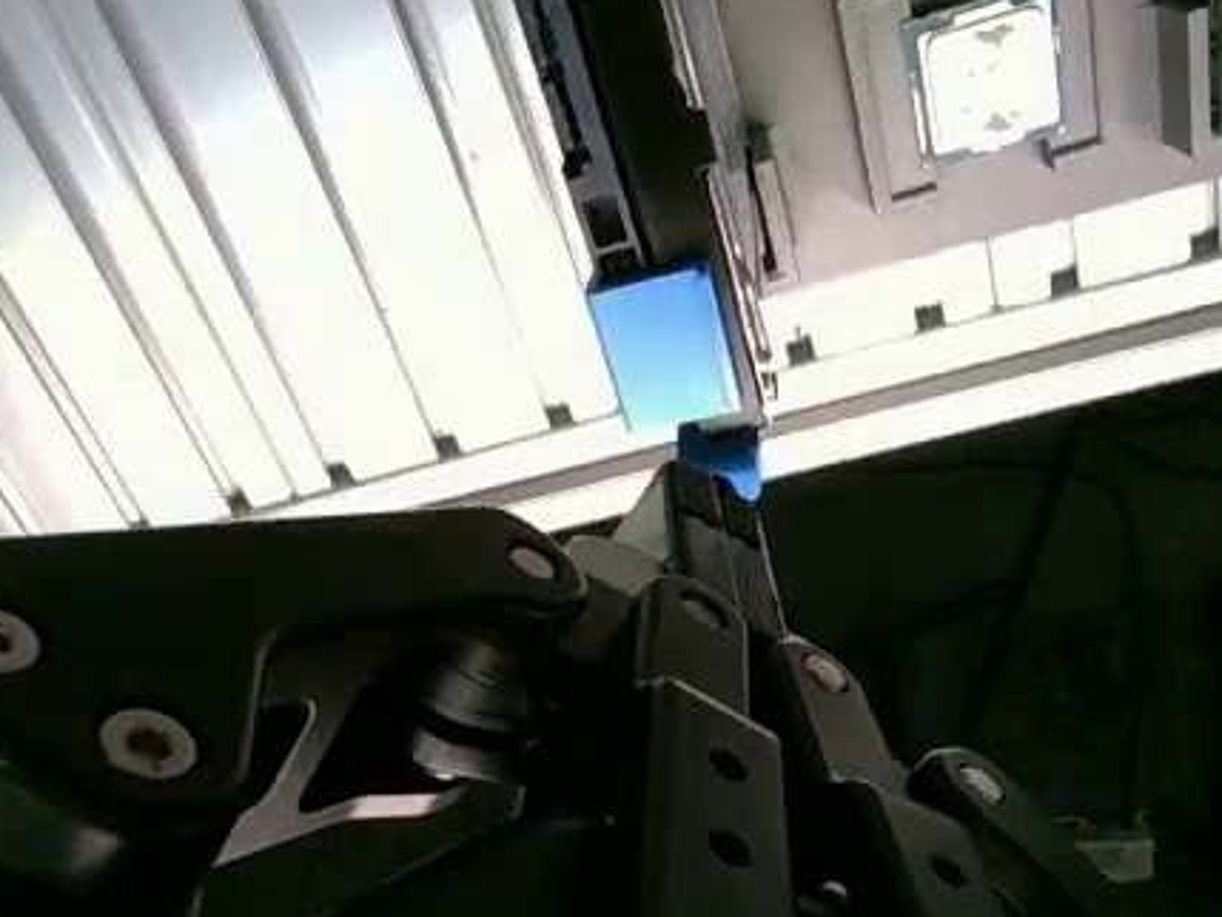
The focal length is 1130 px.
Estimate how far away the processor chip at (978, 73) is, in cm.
27.5
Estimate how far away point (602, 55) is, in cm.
16.6
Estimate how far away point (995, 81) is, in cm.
28.4
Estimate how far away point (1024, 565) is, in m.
1.289
